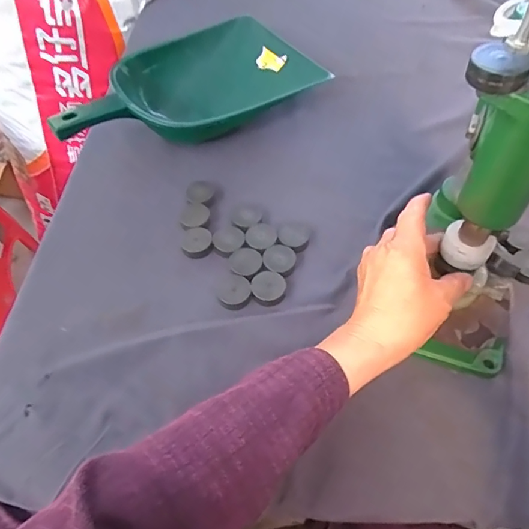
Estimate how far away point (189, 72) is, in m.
0.530
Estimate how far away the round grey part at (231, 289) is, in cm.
44.8
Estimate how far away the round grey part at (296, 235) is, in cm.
48.2
